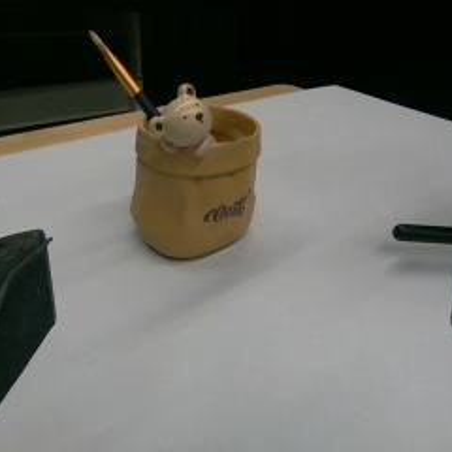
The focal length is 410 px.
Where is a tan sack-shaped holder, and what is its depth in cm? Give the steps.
Position in the image: (193, 202)
Edges: (136, 177), (253, 187)
Size in the image = √((253 - 136)² + (187 - 177)²) = 117 px
Real size ≈ 7.4 cm
Distance = focal length × real size / size in the image = 410 × 7.4 / 117 = 25.9 cm
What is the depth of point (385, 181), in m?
0.378
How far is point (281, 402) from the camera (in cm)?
18.4
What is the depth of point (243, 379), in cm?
19.3
